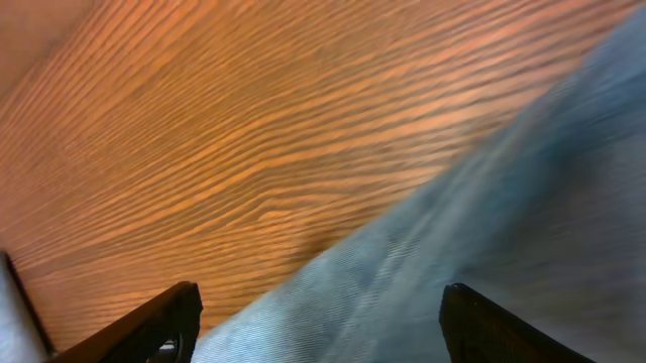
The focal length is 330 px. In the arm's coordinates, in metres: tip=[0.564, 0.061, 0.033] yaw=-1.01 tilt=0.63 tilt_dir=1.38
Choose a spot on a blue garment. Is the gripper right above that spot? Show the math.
Blue garment: pixel (521, 227)
Where the gripper would land: (368, 265)
Error right in the image ≈ 0.053 m
Error up in the image ≈ 0.020 m
Image right, in the arm's axes = (cos(yaw), sin(yaw)) = (cos(-1.01), sin(-1.01)) = (0.532, -0.847)
Image up, in the arm's axes = (-sin(yaw), cos(yaw)) = (0.847, 0.532)
Move = error right * image right + error up * image up = 0.053 * (0.532, -0.847) + 0.020 * (0.847, 0.532) = (0.045, -0.034) m
Goal = tip + move = (0.564, 0.061) + (0.045, -0.034) = (0.609, 0.027) m
Length of the move = sqrt(0.045^2 + (-0.034)^2) = 0.056 m
Lined up (within 0.02 m)? 0.056 >= 0.02, so no
